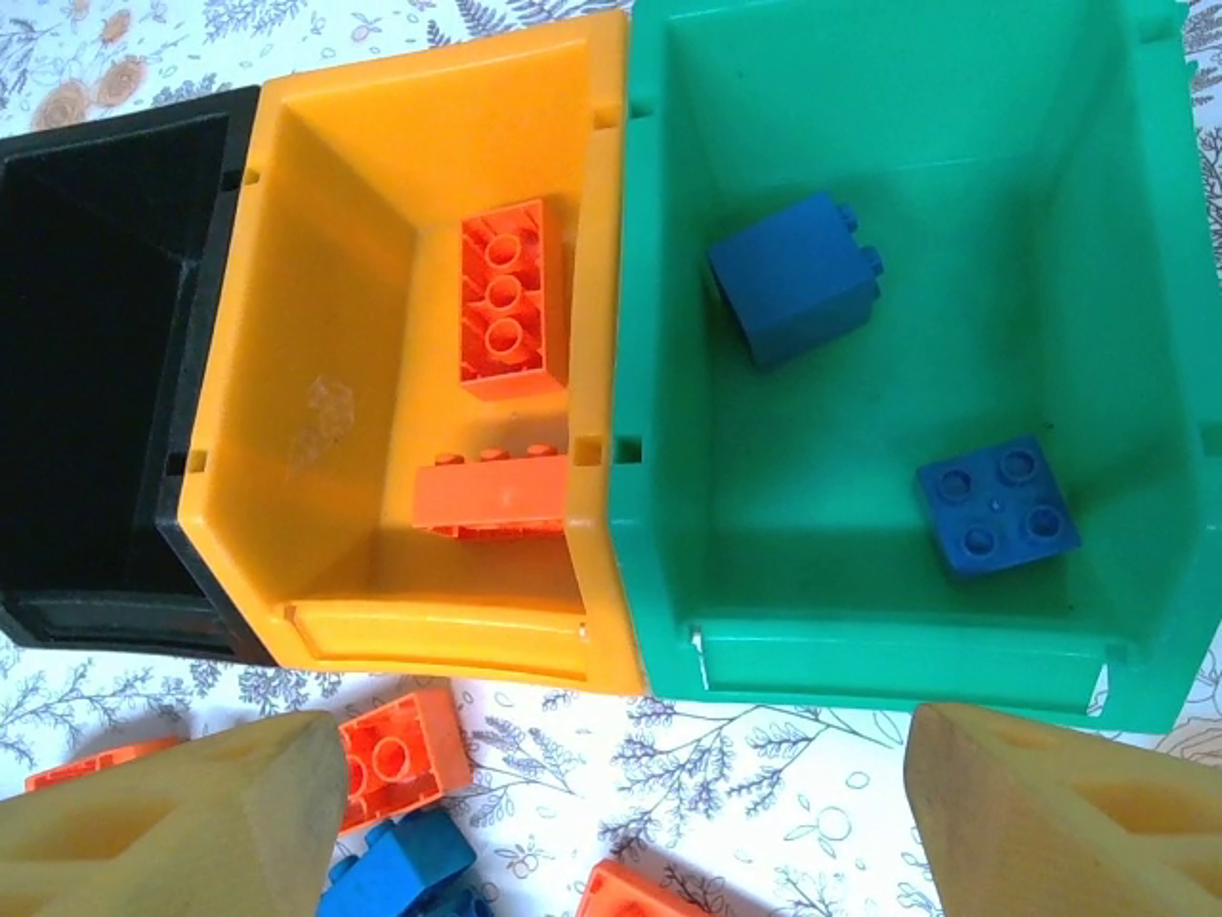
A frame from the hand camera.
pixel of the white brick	not visible
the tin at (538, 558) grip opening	no tin in view
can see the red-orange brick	true
